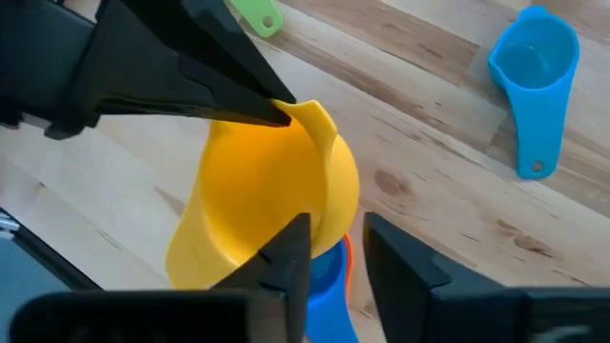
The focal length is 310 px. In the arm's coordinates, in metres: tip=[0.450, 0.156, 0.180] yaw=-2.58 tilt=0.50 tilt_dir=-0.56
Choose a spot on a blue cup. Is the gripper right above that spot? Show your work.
Blue cup: pixel (532, 61)
Spot straight below the gripper: (344, 222)
Error right in the picture ≈ 0.142 m
Error up in the picture ≈ 0.127 m
Picture right, in the arm's axes = (cos(yaw), sin(yaw)) = (cos(-2.58), sin(-2.58)) = (-0.846, -0.533)
Picture up, in the arm's axes = (-sin(yaw), cos(yaw)) = (0.533, -0.846)
Move = error right × picture right + error up × picture up = 0.142 × (-0.846, -0.533) + 0.127 × (0.533, -0.846) = (-0.052, -0.183) m
Target = tip + move = (0.450, 0.156) + (-0.052, -0.183) = (0.398, -0.027) m
Length of the move = √((-0.052)² + (-0.183)²) = 0.190 m
Lined up (within 0.02 m)? 0.190 ≥ 0.02, so no
